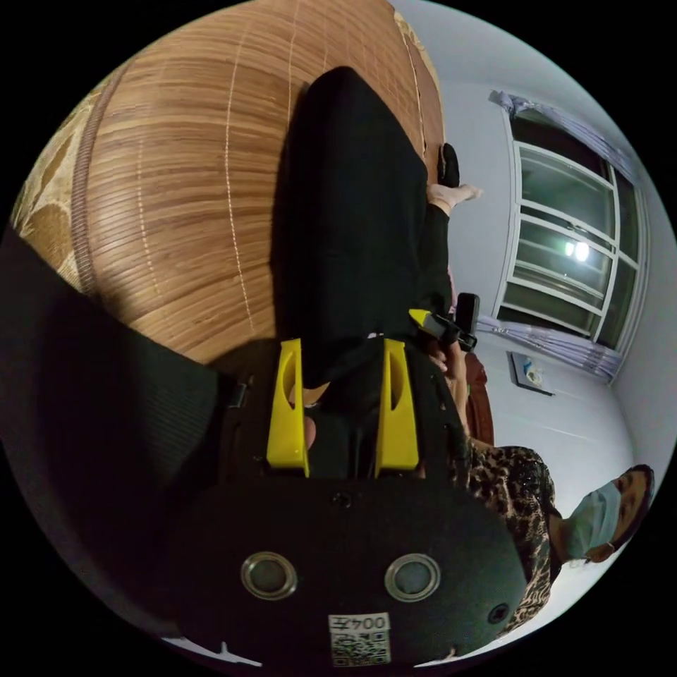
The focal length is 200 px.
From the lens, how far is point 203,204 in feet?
0.363

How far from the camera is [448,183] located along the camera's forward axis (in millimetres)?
803

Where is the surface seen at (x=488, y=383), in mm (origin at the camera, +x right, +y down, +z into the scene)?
(1490, 391, 1690)

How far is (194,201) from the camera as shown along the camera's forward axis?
10.3cm

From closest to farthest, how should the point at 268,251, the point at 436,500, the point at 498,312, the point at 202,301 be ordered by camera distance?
the point at 436,500
the point at 202,301
the point at 268,251
the point at 498,312

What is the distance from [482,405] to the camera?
4.643 ft

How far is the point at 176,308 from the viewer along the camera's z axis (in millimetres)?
123

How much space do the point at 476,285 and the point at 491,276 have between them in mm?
224

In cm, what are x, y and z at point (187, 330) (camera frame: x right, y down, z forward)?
(-13.0, -1.2, 13.6)

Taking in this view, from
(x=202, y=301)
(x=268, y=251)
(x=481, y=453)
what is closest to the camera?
(x=202, y=301)

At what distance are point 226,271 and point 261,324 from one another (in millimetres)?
70

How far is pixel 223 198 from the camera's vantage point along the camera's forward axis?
0.122 meters

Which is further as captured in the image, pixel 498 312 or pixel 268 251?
pixel 498 312

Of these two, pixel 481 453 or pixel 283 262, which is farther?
pixel 481 453

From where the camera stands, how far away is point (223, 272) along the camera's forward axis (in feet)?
0.496

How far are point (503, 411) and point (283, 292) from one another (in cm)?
204.8

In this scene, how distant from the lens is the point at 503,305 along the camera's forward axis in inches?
81.80

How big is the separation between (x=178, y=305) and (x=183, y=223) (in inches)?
2.53

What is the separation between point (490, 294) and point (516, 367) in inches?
37.04

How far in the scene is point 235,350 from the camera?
18.5cm

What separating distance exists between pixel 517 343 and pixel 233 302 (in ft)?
10.090

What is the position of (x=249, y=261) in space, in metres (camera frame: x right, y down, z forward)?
(-0.091, -0.080, 0.170)
